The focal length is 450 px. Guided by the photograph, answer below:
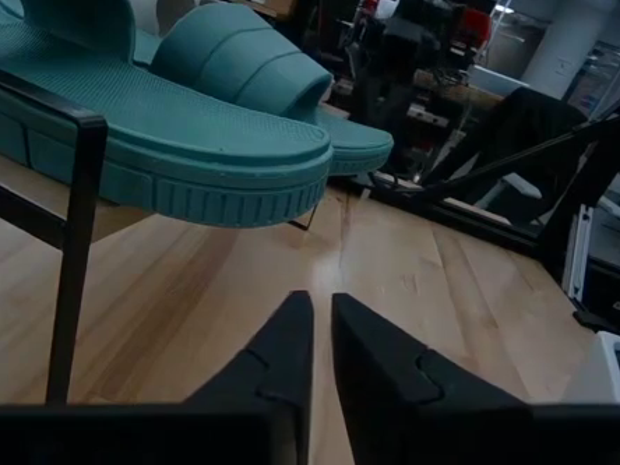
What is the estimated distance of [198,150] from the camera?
0.17 metres

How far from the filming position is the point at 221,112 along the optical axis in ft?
0.69

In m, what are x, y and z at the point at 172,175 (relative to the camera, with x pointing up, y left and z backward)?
(0.022, 0.053, -0.169)

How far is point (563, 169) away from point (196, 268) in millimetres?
611

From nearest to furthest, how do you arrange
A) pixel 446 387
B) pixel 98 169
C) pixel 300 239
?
pixel 446 387 → pixel 98 169 → pixel 300 239

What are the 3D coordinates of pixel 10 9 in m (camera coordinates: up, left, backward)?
(0.132, 0.176, -0.253)

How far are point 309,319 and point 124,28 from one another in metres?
0.21

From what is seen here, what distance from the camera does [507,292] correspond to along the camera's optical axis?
0.61 meters

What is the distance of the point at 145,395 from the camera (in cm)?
27.0

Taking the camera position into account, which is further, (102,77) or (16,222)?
(102,77)

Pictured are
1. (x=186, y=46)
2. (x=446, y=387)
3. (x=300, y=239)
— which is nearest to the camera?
(x=446, y=387)

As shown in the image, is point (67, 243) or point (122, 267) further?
point (122, 267)

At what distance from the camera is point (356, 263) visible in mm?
530

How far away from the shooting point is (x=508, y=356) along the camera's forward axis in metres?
0.47

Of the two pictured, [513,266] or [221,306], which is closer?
[221,306]

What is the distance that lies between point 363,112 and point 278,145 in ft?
1.19

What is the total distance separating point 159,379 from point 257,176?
7.06 inches

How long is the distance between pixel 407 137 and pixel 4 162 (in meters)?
0.49

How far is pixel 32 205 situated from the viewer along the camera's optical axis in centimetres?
16.2

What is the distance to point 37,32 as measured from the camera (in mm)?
235

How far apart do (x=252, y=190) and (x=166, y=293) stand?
0.22 m

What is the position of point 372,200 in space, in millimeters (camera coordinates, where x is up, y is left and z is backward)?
(53, -101, -757)

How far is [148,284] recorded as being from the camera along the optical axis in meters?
0.37
